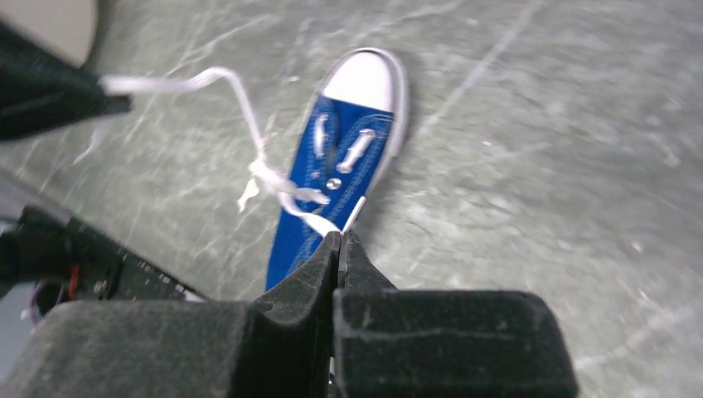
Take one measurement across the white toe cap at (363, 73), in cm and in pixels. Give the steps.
Physical span: about 4.6 cm
Edges: (356, 104), (368, 52)
Apparent span = sqrt((368 - 356)^2 + (104 - 52)^2) = 53 px
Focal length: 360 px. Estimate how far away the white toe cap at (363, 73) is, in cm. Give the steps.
Distance = focal length * physical span / apparent span = 360 * 4.6 / 53 = 31.2 cm
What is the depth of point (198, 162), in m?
0.409
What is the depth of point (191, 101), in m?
0.416
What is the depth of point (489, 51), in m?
0.307
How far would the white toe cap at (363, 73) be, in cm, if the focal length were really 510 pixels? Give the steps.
Distance = focal length * physical span / apparent span = 510 * 4.6 / 53 = 44.3 cm
